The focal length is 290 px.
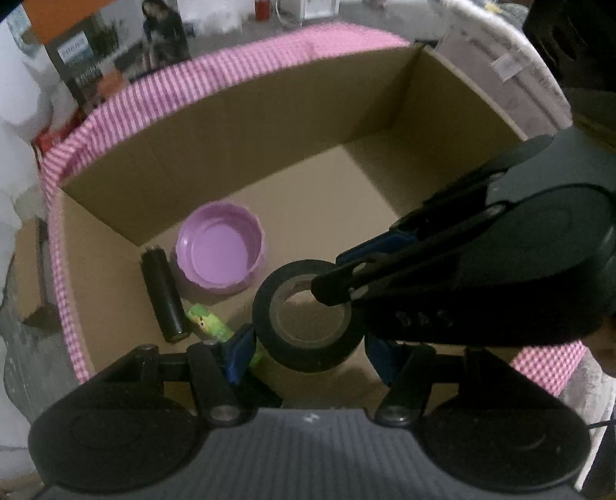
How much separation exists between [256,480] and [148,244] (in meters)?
0.252

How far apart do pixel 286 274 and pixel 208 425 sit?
11.5 centimetres

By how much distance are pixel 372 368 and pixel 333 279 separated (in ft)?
0.397

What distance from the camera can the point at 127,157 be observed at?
15.9cm

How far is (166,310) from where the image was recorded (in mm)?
209

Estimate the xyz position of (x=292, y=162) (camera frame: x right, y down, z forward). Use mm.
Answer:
(-19, -100, 273)

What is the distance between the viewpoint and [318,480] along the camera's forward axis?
4.1cm

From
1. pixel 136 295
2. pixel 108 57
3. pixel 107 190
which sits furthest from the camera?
pixel 108 57

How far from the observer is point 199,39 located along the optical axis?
1092 millimetres

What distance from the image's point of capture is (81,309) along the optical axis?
0.114 meters

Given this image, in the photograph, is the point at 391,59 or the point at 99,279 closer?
the point at 99,279

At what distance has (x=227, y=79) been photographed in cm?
30.7

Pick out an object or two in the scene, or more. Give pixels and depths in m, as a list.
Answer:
- purple lid (221, 253): 0.232 m
- open cardboard box (270, 100): 0.191 m
- black cylinder (162, 294): 0.213 m
- black tape roll (310, 316): 0.222 m
- pink checked cloth (162, 96): 0.284 m

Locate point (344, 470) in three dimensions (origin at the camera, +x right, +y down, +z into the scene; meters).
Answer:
(0.006, 0.038, 0.043)

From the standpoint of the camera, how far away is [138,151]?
16.1cm

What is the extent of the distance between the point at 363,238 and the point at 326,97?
0.427ft

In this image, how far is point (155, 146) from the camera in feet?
0.548

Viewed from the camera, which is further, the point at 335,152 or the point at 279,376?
the point at 335,152
